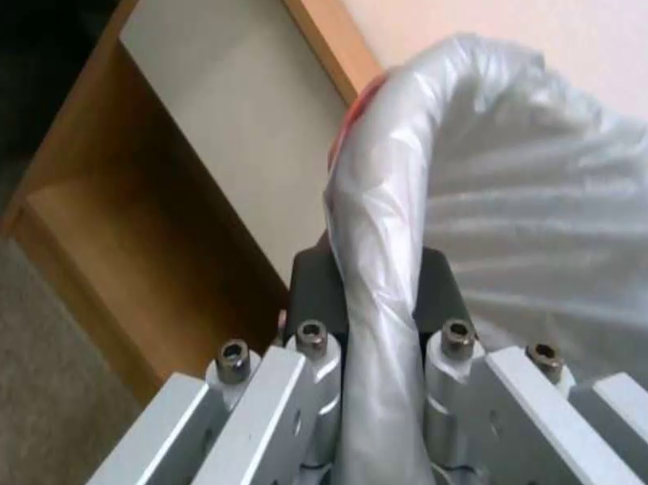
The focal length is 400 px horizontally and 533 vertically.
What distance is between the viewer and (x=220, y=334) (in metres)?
0.624

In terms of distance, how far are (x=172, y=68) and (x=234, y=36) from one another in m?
0.072

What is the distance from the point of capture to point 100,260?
51.9cm

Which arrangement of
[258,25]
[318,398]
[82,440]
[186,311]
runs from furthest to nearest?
[186,311] > [82,440] > [258,25] > [318,398]

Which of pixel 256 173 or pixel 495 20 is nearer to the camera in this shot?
pixel 256 173

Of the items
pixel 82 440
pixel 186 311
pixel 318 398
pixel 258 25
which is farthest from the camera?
pixel 186 311

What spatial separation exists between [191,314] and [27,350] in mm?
200

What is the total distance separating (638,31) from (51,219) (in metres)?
0.841

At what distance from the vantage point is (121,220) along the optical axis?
57.4cm

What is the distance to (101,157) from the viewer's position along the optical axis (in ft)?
1.835

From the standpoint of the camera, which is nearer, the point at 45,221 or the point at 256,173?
the point at 256,173

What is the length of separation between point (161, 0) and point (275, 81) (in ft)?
0.414

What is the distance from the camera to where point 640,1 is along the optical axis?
0.563 metres

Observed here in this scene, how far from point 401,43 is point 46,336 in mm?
594

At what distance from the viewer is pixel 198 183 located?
2.471 feet

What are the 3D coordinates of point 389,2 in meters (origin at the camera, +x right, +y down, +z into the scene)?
(0.107, -0.289, 0.626)

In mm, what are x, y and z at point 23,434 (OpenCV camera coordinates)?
(-324, 156, 427)

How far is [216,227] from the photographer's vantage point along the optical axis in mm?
743

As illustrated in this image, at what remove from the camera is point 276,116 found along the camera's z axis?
380 mm

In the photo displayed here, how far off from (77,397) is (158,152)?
0.345 meters

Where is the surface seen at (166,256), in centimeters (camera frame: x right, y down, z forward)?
(-24.3, 1.6, 61.2)

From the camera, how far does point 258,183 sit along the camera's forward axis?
403 millimetres
